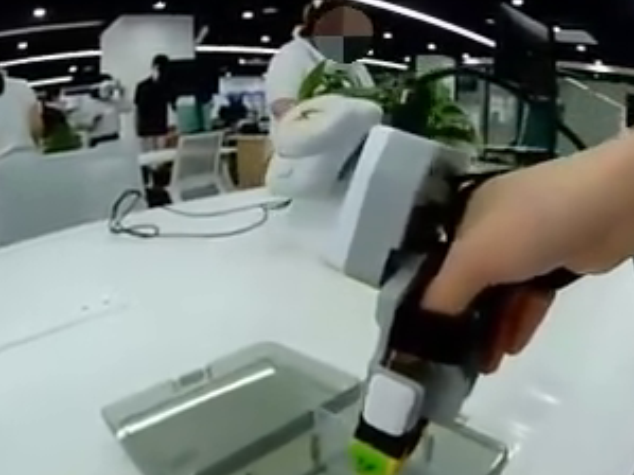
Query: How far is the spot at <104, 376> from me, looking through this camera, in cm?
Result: Depth: 37.8 centimeters.
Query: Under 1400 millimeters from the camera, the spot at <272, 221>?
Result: Yes
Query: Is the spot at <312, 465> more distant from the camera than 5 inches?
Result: Yes
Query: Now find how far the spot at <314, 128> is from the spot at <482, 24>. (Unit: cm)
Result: Straight line: 604.8 centimeters.
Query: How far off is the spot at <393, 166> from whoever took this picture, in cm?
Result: Its depth is about 16.4 centimeters.
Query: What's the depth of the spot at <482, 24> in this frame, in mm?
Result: Depth: 5104 millimeters.
